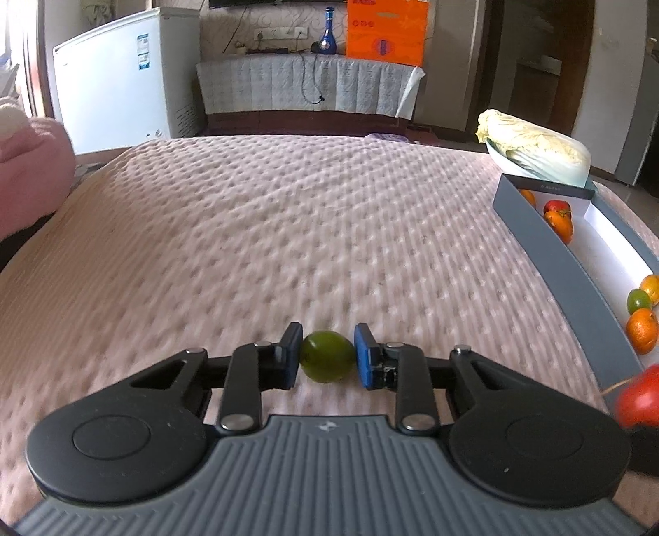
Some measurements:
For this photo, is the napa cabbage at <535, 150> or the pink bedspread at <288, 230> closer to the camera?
pink bedspread
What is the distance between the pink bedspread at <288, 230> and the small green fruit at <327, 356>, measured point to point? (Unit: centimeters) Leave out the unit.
14.3
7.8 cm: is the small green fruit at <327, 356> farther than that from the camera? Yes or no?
yes
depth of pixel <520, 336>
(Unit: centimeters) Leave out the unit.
17.9
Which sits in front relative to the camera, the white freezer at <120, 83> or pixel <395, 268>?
pixel <395, 268>
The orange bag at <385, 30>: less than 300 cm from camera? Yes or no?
yes
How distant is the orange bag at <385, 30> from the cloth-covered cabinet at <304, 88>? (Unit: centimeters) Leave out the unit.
54.3
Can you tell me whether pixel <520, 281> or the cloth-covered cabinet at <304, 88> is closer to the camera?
pixel <520, 281>
